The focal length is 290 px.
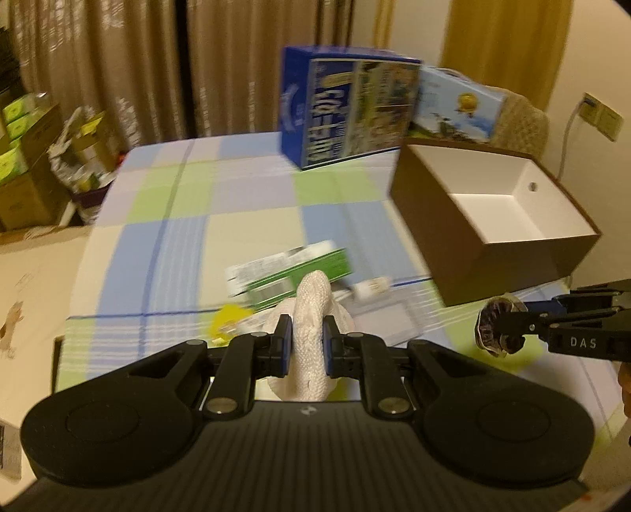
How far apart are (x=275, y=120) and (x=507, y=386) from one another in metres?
1.642

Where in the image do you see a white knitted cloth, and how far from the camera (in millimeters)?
(310, 314), 144 millimeters

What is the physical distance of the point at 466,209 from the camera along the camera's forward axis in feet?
1.681

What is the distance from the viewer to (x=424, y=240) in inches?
16.07

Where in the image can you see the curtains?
[118,67]

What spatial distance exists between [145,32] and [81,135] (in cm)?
63.2

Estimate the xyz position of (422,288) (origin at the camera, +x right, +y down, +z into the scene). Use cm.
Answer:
(15.7, 5.1, 38.2)

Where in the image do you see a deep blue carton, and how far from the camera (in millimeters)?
(347,110), 501 millimeters

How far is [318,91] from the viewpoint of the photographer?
441 mm

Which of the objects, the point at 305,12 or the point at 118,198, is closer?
the point at 118,198

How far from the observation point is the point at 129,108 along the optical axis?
1256mm

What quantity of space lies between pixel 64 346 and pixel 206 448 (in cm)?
37.5

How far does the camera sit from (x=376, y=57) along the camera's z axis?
17.43 inches

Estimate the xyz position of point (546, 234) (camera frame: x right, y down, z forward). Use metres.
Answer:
(0.506, -0.034, 0.475)

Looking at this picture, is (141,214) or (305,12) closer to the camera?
(141,214)

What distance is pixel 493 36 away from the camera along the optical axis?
52.6cm

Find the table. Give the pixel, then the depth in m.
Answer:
(190, 220), 0.437 m

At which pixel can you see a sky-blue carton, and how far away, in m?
(458, 102), 0.531 m

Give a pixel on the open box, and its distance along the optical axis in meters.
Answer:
[493,213], 0.517 meters

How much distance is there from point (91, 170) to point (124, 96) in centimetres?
67.4

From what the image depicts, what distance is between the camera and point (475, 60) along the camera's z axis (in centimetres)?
58.5

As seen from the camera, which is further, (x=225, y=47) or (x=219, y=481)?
(x=225, y=47)

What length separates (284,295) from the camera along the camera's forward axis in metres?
0.304
